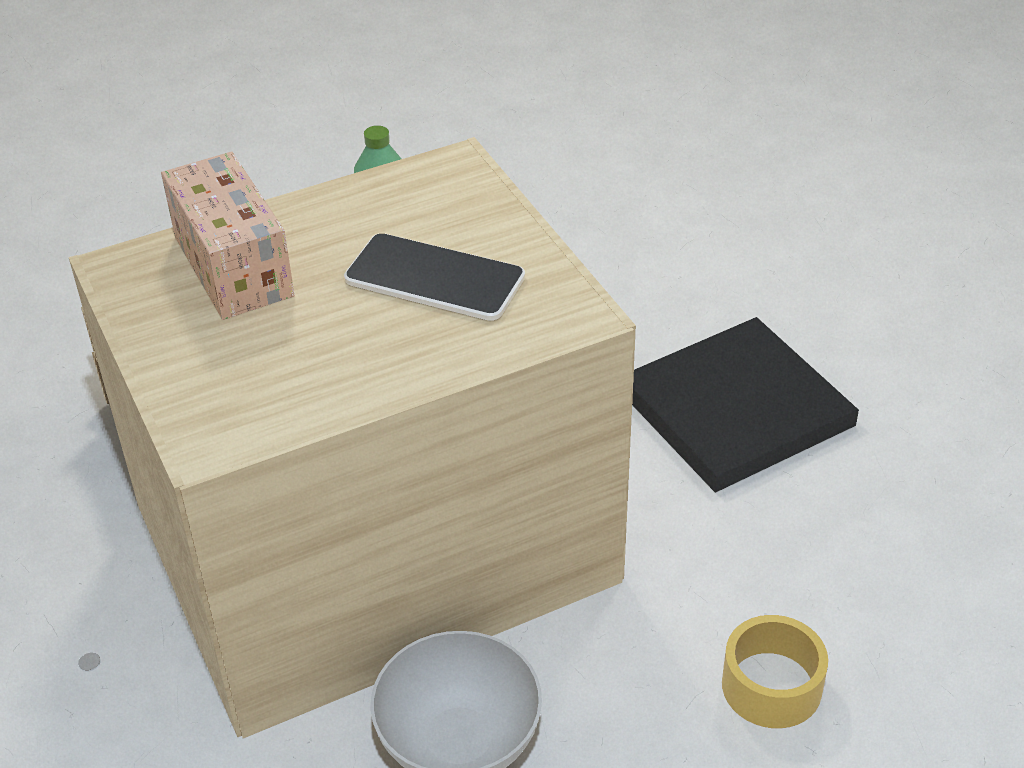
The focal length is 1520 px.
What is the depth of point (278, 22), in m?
2.330
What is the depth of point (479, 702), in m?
1.411
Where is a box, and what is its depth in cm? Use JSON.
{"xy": [228, 234], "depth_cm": 127.6}
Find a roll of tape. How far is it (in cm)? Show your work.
Position in the image: (782, 643)
Edges: (768, 727), (781, 616)
Size in the image = √((781 - 768)² + (727 - 616)²) = 112 px
Physical size ≈ 10.3 cm
Depth = focal length · physical size / size in the image = 1520 · 10.3 / 112 = 139.8 cm
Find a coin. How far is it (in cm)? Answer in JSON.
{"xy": [89, 662], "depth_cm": 145.9}
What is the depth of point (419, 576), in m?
1.365
